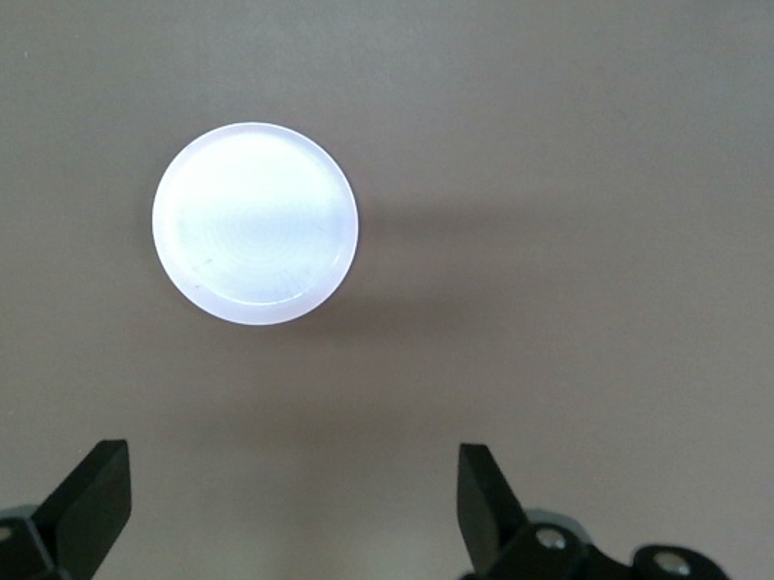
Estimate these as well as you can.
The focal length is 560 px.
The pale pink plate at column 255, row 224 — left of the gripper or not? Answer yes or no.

Yes.

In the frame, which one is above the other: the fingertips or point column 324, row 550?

The fingertips.

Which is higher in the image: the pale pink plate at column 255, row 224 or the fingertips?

The pale pink plate at column 255, row 224.

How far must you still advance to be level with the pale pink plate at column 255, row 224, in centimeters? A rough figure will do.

About 37 centimeters.

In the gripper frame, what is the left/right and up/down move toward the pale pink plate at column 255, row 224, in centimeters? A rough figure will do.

6 centimeters to the left / 4 centimeters up.

